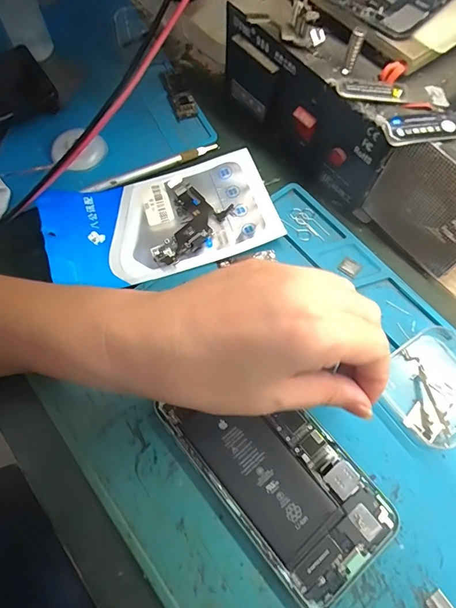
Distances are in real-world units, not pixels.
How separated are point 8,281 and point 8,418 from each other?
0.094m

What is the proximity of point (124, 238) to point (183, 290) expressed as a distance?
4.72 inches

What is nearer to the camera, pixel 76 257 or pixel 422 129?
pixel 422 129

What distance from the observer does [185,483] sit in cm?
23.3

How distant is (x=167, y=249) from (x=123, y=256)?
0.033 m

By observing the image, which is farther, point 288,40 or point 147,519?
point 288,40

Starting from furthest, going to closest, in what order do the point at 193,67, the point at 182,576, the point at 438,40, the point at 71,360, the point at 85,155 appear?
the point at 193,67 > the point at 85,155 > the point at 438,40 > the point at 182,576 > the point at 71,360

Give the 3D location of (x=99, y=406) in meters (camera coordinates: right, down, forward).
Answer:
(-0.083, 0.066, 0.251)

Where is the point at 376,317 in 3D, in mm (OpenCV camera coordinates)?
(74, 7, 195)

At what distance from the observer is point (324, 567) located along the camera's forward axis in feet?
0.700

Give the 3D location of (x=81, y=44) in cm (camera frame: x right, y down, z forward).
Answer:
(-15.1, -26.7, 40.2)

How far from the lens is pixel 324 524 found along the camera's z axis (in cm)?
22.1

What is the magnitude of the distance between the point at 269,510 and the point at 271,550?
19 mm

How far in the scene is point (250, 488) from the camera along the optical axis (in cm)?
22.8

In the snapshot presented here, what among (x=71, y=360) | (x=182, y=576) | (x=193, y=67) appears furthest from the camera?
(x=193, y=67)

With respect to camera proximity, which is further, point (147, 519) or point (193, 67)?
point (193, 67)

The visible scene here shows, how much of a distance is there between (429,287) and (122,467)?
0.249 meters

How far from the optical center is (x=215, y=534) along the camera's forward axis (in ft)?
0.730

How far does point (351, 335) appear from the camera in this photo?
0.167 m

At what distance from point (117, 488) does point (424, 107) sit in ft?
0.969

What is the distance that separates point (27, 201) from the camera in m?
0.268

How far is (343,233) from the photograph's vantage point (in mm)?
300

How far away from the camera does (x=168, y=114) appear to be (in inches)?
13.23
